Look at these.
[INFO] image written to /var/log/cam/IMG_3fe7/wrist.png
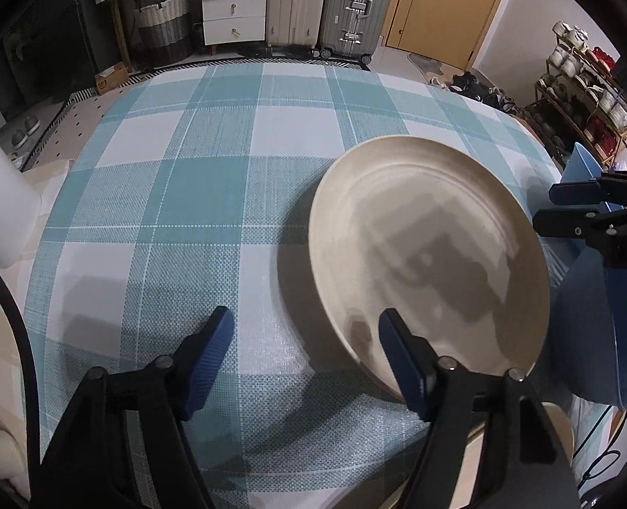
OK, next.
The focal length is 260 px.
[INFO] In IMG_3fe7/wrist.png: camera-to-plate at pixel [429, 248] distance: 174mm
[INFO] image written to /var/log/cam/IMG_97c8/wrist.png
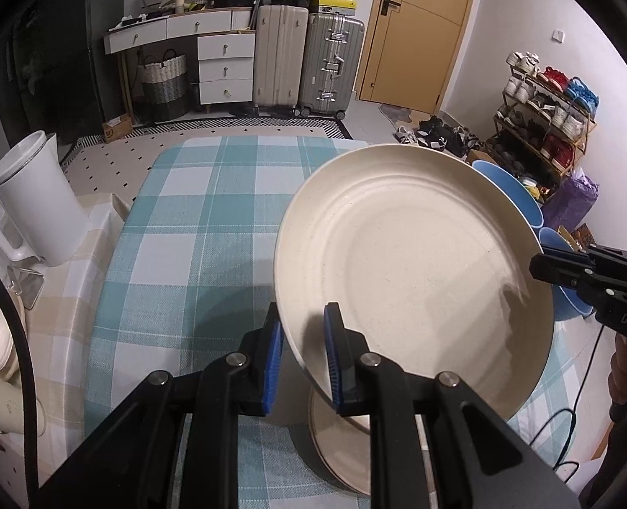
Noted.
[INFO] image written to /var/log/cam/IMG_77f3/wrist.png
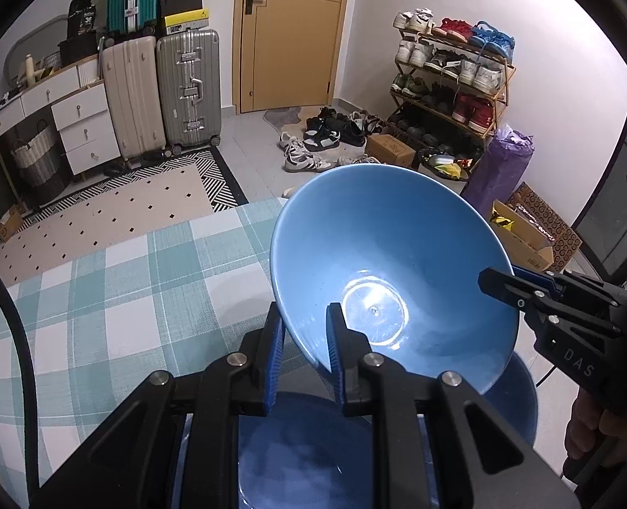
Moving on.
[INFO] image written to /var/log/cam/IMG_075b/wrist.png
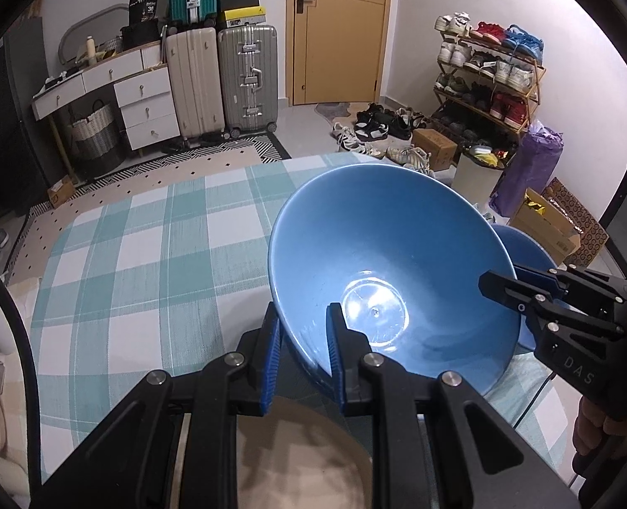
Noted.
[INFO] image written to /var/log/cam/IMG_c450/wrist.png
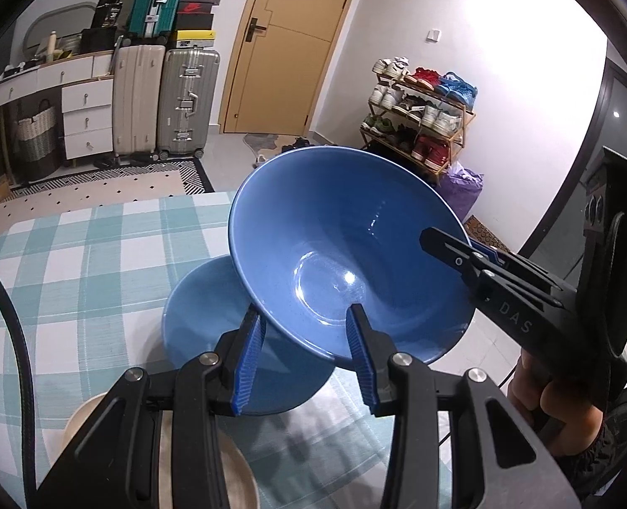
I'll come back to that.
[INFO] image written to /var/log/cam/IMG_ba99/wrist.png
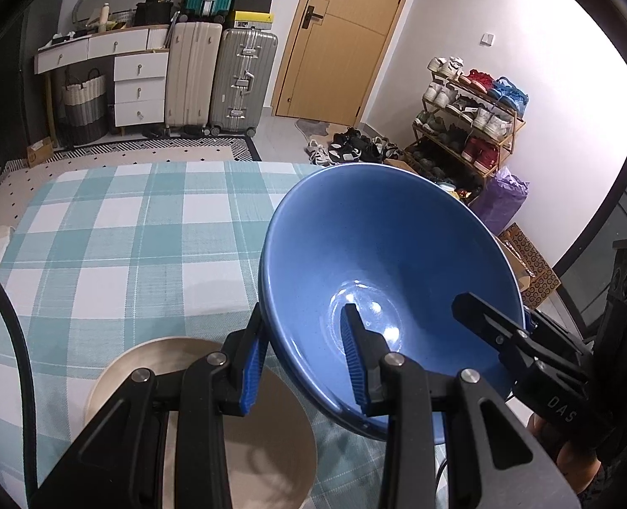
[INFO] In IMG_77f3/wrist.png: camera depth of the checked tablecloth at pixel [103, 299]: 299mm
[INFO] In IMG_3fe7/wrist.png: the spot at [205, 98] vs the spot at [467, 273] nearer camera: the spot at [467, 273]
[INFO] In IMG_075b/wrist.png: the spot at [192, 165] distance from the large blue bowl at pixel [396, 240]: 1707mm
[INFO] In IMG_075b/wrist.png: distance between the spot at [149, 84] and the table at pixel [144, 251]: 1646mm
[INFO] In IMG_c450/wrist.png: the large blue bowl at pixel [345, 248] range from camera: 215mm
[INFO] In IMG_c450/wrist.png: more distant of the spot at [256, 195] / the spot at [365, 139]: the spot at [365, 139]
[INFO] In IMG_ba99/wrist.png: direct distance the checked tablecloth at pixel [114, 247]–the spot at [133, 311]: 127mm
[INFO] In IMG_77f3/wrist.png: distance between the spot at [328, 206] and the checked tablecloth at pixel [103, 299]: 379mm
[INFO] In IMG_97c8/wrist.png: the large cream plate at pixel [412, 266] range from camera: 169mm
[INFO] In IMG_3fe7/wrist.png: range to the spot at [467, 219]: 190mm
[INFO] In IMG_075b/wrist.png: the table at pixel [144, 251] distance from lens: 382mm
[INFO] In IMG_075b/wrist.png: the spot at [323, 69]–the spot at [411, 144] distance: 1322mm
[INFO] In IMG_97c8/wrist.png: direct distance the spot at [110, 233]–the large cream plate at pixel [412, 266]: 636mm
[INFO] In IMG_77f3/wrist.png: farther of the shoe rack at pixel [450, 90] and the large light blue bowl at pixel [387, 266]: the shoe rack
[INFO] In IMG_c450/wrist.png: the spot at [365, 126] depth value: 1968mm
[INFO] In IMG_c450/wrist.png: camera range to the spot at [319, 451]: 288mm
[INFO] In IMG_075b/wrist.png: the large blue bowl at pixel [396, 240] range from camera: 214mm
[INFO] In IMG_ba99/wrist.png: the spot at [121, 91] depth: 1160mm
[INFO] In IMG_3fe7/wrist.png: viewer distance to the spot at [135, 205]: 163mm
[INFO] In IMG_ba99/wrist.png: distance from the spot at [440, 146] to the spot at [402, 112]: 897mm
